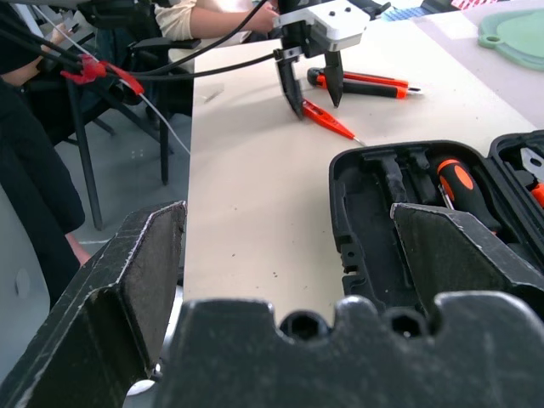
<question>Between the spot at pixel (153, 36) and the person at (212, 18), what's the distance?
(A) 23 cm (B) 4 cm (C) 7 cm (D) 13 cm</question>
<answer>A</answer>
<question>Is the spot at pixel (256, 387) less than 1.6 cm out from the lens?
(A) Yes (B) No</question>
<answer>B</answer>
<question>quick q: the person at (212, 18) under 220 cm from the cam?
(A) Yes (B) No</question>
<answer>A</answer>
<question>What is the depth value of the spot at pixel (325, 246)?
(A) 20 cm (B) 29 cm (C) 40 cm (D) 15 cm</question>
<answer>B</answer>
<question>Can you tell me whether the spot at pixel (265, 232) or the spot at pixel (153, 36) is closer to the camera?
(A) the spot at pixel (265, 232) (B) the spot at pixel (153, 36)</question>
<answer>A</answer>
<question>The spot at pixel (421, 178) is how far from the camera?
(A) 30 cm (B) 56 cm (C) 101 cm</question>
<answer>A</answer>
